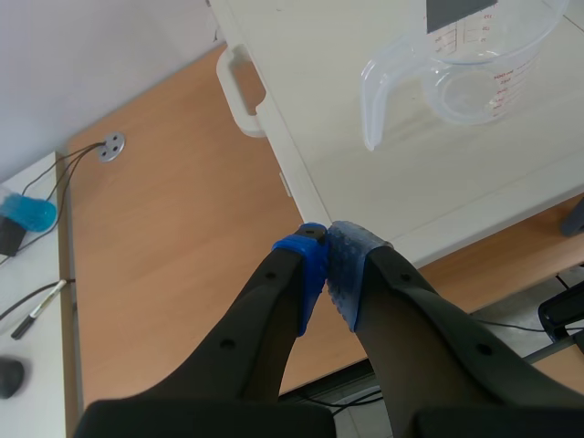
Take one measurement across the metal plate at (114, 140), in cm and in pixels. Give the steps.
Actual span ≈ 7.5 cm
Opposite edges: (100, 161), (121, 133)
Span in the image = √((121 − 100)² + (161 − 133)²) = 35 px
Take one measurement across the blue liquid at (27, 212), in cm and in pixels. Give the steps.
Actual span ≈ 6.0 cm
Opposite edges: (24, 227), (31, 198)
Span in the image = √((31 − 24)² + (227 − 198)²) = 30 px
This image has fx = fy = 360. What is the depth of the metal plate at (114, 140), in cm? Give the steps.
Depth = focal length × actual span ÷ span in the image = 360 × 7.5 ÷ 35 = 77.1 cm
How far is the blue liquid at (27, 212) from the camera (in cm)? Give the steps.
Depth = focal length × actual span ÷ span in the image = 360 × 6.0 ÷ 30 = 72.0 cm
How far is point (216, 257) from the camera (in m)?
0.584
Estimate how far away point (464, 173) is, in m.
0.282
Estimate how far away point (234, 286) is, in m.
0.555
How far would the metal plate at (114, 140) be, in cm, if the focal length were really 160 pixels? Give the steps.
Depth = focal length × actual span ÷ span in the image = 160 × 7.5 ÷ 35 = 34.3 cm
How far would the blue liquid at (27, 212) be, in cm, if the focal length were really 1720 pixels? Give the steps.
Depth = focal length × actual span ÷ span in the image = 1720 × 6.0 ÷ 30 = 344.0 cm
